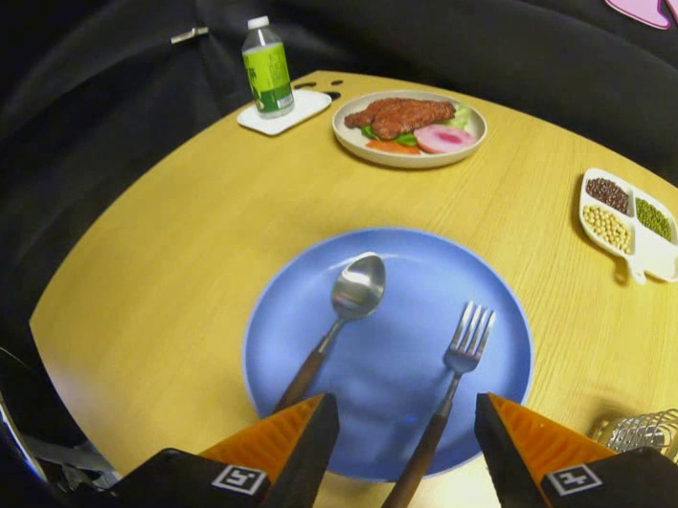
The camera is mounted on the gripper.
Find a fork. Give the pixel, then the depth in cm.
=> (463, 355), 19.5 centimetres
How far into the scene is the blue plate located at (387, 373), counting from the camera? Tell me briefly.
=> The depth is 19.6 centimetres.
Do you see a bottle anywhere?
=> Yes
